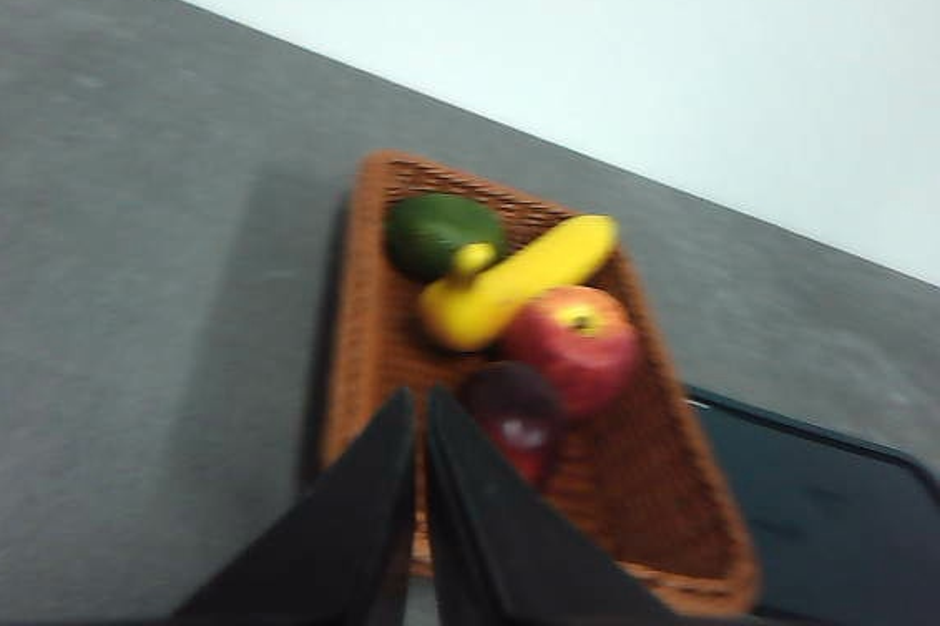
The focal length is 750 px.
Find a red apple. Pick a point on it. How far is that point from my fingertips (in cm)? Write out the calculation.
Where the fingertips would meet: at (427, 409), depth ≈ 12.3 cm
Red apple: at (575, 346), depth ≈ 38.6 cm
Forward = object depth - fingertip depth = 38.6 - 12.3 = 26.3 cm
Right of the fingertips ≈ 7.8 cm
Down from the fingertips ≈ 3.1 cm
Straight-line distance = √(forward² + right² + down²) = √(26.3² + 7.8² + 3.1²) = 27.6 cm
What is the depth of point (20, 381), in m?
0.33
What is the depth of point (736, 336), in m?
0.62
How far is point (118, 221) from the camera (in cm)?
43.4
